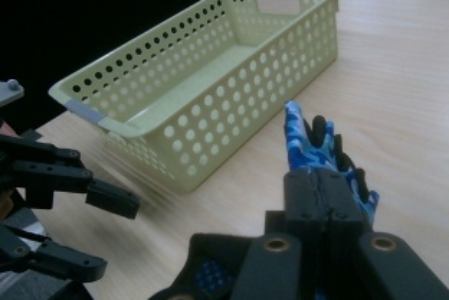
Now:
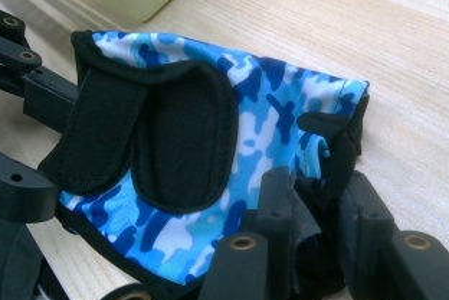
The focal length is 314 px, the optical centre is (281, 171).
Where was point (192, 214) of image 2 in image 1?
out of view
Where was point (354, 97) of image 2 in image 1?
hidden
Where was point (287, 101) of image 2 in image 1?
hidden
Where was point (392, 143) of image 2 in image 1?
hidden
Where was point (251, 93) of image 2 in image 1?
hidden
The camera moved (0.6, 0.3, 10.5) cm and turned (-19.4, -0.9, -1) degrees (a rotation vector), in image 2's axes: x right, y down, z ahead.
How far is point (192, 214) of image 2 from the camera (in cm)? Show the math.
In image 1: out of view, so can't triangulate
Estimated depth ≈ 9.5 cm
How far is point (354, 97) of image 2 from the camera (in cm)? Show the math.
In image 1: hidden, so can't triangulate
Estimated depth ≈ 9.2 cm
